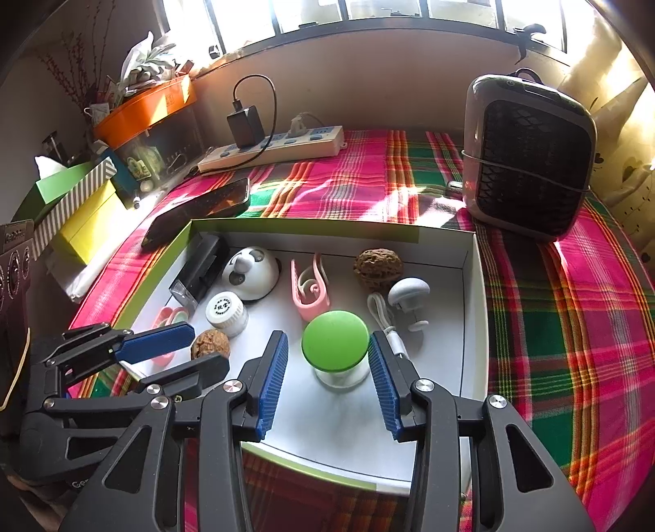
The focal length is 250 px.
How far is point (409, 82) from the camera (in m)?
0.321
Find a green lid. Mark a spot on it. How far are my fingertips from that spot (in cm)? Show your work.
Where the fingertips would meet: at (327, 344), depth ≈ 12.9 cm
Green lid: at (335, 339), depth ≈ 11.1 cm
Forward = object depth - fingertip depth = 11.1 - 12.9 = -1.8 cm
Right of the fingertips ≈ 0.3 cm
Down from the fingertips ≈ -0.8 cm
Total distance = √(forward² + right² + down²) = √((-1.8)² + 0.3² + (-0.8)²) = 2.0 cm
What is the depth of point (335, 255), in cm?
19.0
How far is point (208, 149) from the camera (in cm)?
52.5
